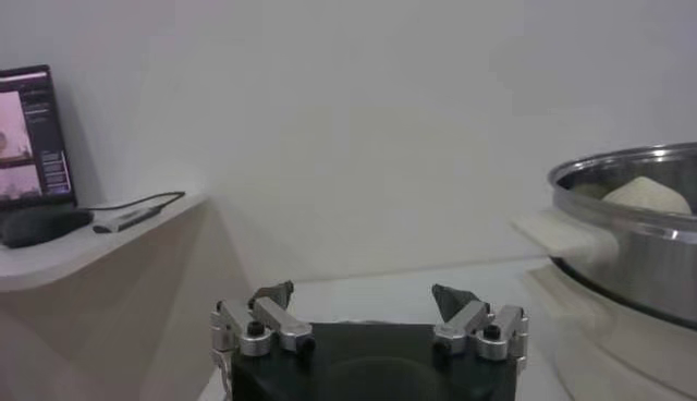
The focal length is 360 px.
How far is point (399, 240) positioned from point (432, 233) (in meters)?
0.062

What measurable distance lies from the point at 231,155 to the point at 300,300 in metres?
0.286

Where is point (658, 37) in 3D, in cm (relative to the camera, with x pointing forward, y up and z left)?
(55.5, 25.6, -48.2)

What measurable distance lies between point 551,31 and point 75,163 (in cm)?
86.6

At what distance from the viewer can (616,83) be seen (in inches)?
22.62

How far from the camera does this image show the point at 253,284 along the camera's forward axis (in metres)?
0.706

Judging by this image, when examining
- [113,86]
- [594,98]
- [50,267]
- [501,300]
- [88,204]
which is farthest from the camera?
[88,204]

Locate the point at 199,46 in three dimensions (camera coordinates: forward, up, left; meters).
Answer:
(0.604, 0.264, 0.256)

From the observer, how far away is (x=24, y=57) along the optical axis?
2.065 ft

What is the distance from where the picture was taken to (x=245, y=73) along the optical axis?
2.001 feet

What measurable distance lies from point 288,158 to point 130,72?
314 mm

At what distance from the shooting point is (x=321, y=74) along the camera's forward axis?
1.977 feet

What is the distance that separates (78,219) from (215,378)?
11.42 inches

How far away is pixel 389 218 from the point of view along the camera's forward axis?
0.651 metres

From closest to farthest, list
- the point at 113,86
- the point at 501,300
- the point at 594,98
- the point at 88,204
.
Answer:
the point at 501,300, the point at 594,98, the point at 113,86, the point at 88,204

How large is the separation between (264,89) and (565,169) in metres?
0.472

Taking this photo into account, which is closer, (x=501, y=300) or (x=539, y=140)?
(x=501, y=300)

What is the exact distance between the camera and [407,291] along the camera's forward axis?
1.976ft

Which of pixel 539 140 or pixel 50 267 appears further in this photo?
pixel 539 140

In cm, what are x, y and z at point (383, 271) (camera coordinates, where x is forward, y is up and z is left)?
(67.4, -13.1, -6.3)

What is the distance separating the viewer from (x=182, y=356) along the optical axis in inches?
29.94

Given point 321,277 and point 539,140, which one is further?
point 321,277

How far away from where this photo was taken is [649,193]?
351mm
